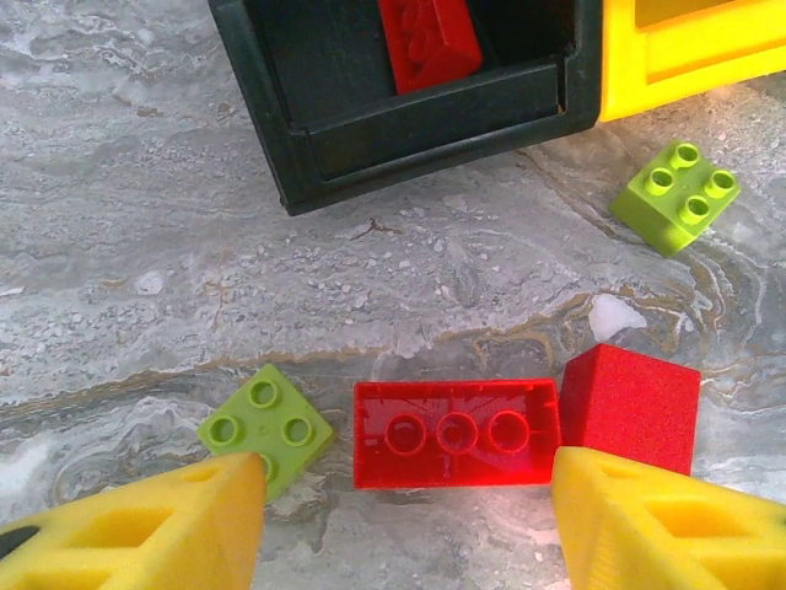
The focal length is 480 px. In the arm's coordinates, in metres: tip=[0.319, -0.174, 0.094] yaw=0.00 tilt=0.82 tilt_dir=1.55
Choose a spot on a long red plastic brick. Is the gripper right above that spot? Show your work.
Long red plastic brick: at (455, 433)
Going straight down, the gripper lands at: (402, 480)
Offset right in the picture ≈ 0.017 m
Offset up in the picture ≈ 0.014 m
Picture right, in the arm's axes = (cos(yaw), sin(yaw)) = (cos(0.00), sin(0.00)) = (1.000, 0.000)
Picture up, in the arm's axes = (-sin(yaw), cos(yaw)) = (0.000, 1.000)
Move = offset right * picture right + offset up * picture up = 0.017 * (1.000, 0.000) + 0.014 * (0.000, 1.000) = (0.017, 0.014) m
Goal = tip + move = (0.319, -0.174) + (0.017, 0.014) = (0.336, -0.160) m
Distance to move = sqrt(0.017^2 + 0.014^2) = 0.022 m
Lined up (within 0.02 m)? 0.022 >= 0.02, so no
